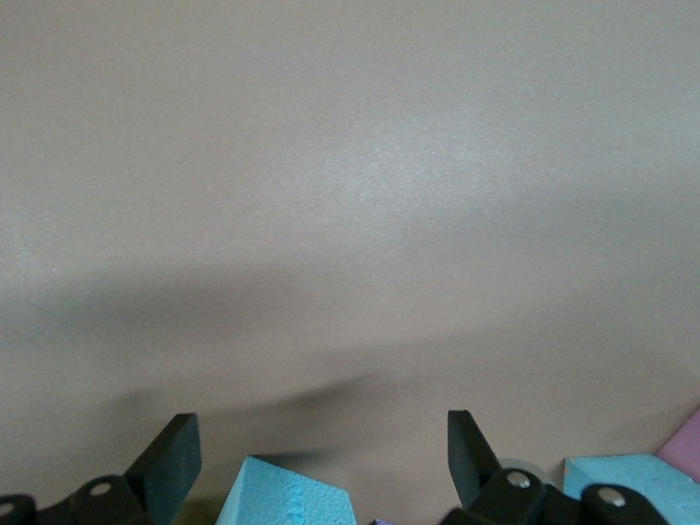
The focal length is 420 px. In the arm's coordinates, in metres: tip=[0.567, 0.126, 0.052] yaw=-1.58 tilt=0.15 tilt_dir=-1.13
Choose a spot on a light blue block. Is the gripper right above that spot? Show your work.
Light blue block: pixel (270, 494)
Going straight down, the gripper lands at: (315, 372)
Error right in the picture ≈ -0.024 m
Error up in the picture ≈ -0.048 m
Picture right, in the arm's axes = (cos(yaw), sin(yaw)) = (cos(-1.58), sin(-1.58)) = (-0.009, -1.000)
Picture up, in the arm's axes = (-sin(yaw), cos(yaw)) = (1.000, -0.009)
Move = error right · picture right + error up · picture up = -0.024 · (-0.009, -1.000) + (-0.048) · (1.000, -0.009) = (-0.048, 0.024) m
Goal = tip + move = (0.567, 0.126) + (-0.048, 0.024) = (0.519, 0.150) m
Distance to move = √((-0.048)² + 0.024²) = 0.054 m
Lined up (within 0.02 m)? 0.054 ≥ 0.02, so no
